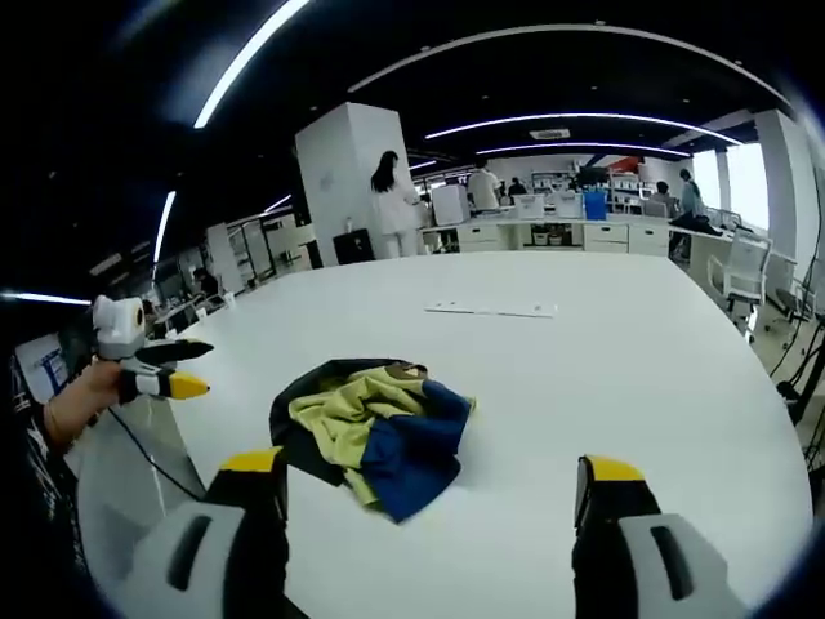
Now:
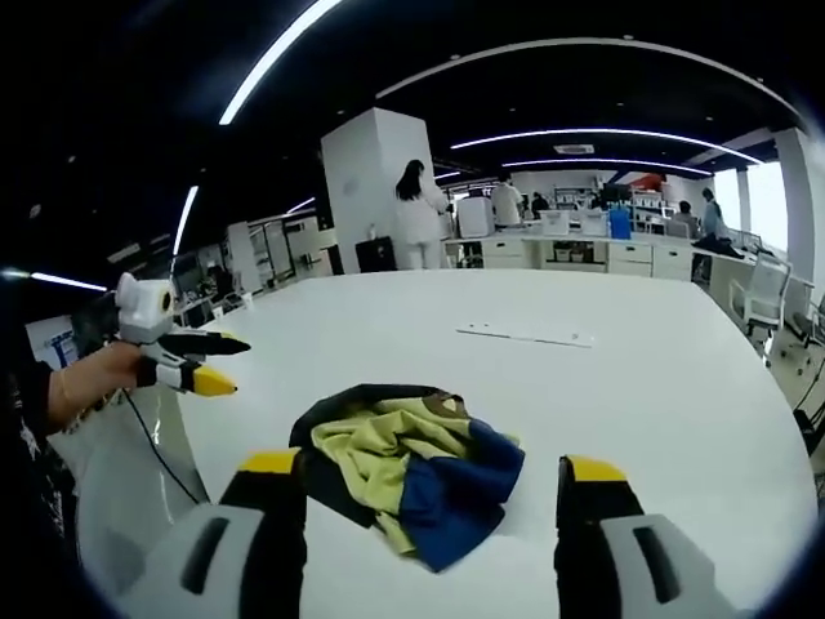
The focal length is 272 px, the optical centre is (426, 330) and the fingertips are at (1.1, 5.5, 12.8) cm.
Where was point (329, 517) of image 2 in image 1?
[305, 482]
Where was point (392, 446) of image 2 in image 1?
[359, 412]
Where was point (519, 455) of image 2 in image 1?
[466, 406]
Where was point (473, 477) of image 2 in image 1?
[429, 432]
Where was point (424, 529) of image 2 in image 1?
[384, 480]
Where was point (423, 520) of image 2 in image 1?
[382, 471]
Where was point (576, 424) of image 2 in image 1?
[538, 390]
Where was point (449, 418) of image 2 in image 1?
[406, 380]
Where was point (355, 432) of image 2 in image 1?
[326, 402]
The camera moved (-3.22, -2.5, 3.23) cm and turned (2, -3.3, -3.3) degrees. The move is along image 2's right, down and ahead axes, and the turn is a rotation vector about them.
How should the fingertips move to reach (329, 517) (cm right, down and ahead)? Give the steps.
In image 1: (305, 482)
Lens distortion: too large to triangulate
Depth ≈ 22.2 cm
Right of the camera ≈ -10.2 cm
Down from the camera ≈ 19.6 cm
From the fingertips = (right, down, depth) - fingertips = (-10.2, 19.6, 22.2) - (1.1, 5.5, 12.8) = (-11.3, 14.1, 9.4) cm
Is that point where the fingertips would close? no
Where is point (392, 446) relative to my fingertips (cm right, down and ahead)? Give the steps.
In image 1: (359, 412)
Lens distortion: too large to triangulate
Depth ≈ 29.4 cm
Right of the camera ≈ -4.0 cm
Down from the camera ≈ 13.5 cm
From the fingertips = (right, down, depth) - fingertips = (-4.0, 13.5, 29.4) - (1.1, 5.5, 12.8) = (-5.1, 8.0, 16.6) cm
Is that point where the fingertips would close? no
